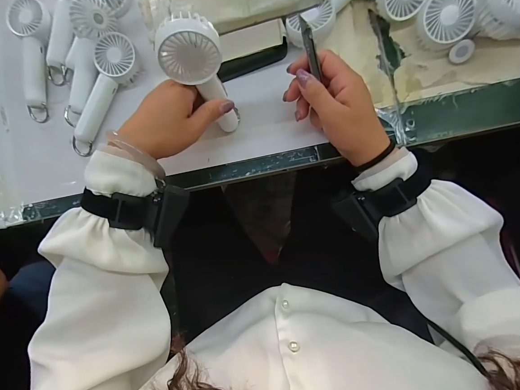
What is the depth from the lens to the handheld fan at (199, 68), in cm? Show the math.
Edge pixels: (196, 13), (225, 132)
Actual span across the view ≈ 13.0 cm
Span in the image = √((225 − 196)² + (132 − 13)²) = 122 px
Focal length ≈ 270 px
Depth = focal length × actual span ÷ span in the image = 270 × 13.0 ÷ 122 = 28.8 cm
